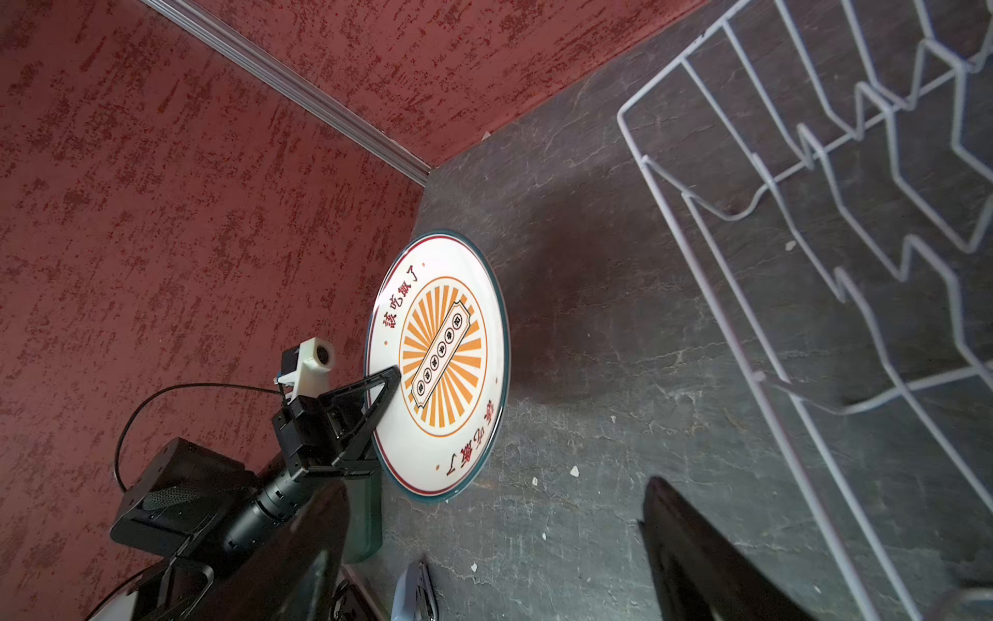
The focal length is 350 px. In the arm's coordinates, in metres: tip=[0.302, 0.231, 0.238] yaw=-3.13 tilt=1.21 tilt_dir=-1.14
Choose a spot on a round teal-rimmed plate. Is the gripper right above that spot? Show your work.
Round teal-rimmed plate: pixel (439, 333)
Going straight down, the gripper lands at: (746, 517)
Error right in the picture ≈ -0.144 m
Error up in the picture ≈ 0.130 m
Picture right, in the arm's axes = (cos(yaw), sin(yaw)) = (cos(-3.13), sin(-3.13)) = (-1.000, -0.012)
Picture up, in the arm's axes = (-sin(yaw), cos(yaw)) = (0.012, -1.000)
Move = error right × picture right + error up × picture up = -0.144 × (-1.000, -0.012) + 0.130 × (0.012, -1.000) = (0.146, -0.128) m
New position = tip + move = (0.302, 0.231) + (0.146, -0.128) = (0.448, 0.103) m
Length of the move = √(0.146² + (-0.128)²) = 0.194 m
Lined up (within 0.02 m)? 0.194 ≥ 0.02, so no
